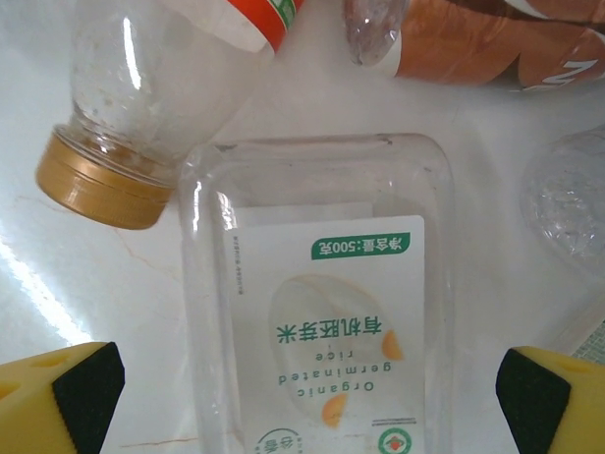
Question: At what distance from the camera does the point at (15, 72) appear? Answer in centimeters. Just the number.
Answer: 14

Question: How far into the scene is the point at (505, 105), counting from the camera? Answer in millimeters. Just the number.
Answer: 170

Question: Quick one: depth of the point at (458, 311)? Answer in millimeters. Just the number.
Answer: 182

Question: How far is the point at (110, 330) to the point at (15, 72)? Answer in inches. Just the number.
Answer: 4

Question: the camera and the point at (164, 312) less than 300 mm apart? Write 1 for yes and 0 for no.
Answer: 1

